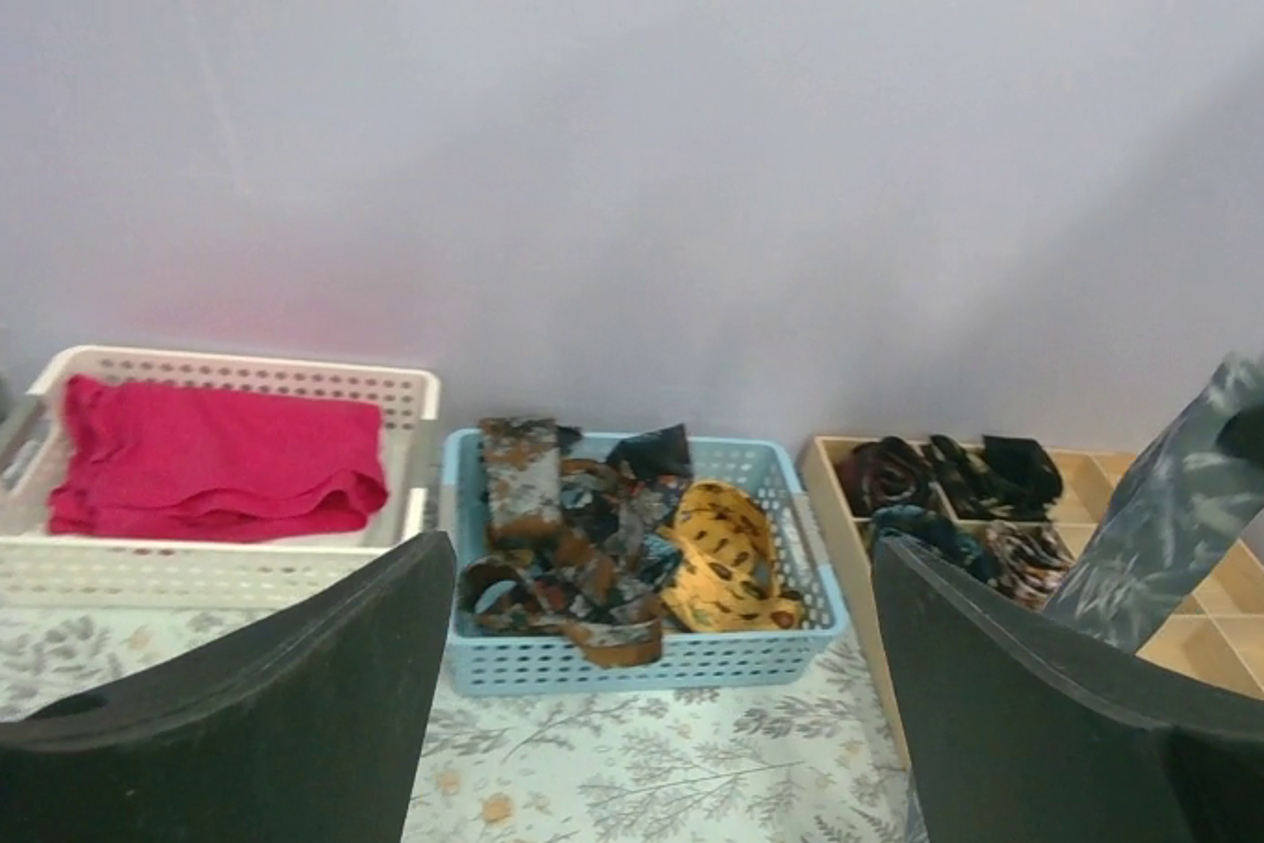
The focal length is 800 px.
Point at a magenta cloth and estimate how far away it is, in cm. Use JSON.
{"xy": [214, 465], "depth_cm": 60.8}
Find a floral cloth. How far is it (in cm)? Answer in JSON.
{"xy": [667, 790], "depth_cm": 55.8}
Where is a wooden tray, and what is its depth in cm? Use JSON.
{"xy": [1240, 641], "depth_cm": 76.0}
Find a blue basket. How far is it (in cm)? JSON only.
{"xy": [743, 658], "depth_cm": 59.6}
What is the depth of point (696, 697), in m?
0.617
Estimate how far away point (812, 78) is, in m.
0.570
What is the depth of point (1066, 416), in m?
0.850
